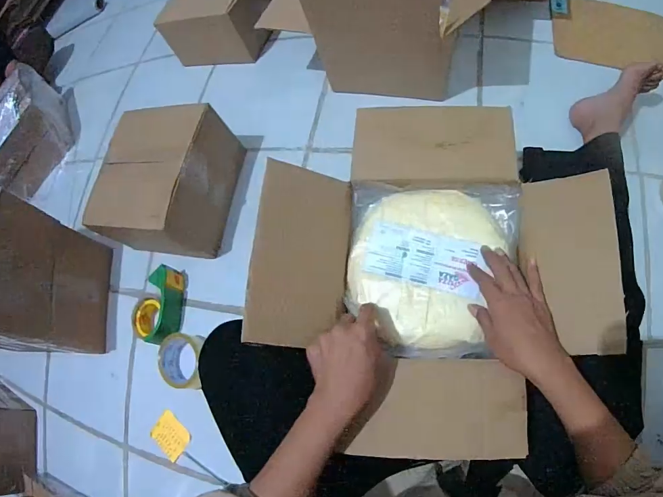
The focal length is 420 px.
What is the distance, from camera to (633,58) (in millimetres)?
646

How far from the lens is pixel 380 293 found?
1.627 feet

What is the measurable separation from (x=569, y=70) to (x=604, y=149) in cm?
23.2

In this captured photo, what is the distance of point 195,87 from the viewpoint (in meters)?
0.894

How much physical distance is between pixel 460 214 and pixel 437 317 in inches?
5.24

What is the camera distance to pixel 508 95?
705mm

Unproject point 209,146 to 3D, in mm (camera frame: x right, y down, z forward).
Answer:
(-217, -174, 690)

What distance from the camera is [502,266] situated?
1.460 feet

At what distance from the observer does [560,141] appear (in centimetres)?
63.5

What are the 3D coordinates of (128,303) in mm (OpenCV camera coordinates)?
(-416, 104, 768)

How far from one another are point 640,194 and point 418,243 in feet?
1.473

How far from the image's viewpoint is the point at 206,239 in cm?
72.9

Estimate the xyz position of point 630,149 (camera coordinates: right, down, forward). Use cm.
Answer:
(54.4, -19.6, 61.4)

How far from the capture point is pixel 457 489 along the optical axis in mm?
382

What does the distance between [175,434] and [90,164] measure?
0.660m

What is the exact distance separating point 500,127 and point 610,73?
43.2 centimetres

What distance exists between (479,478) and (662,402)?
368mm

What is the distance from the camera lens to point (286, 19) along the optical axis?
0.659 metres
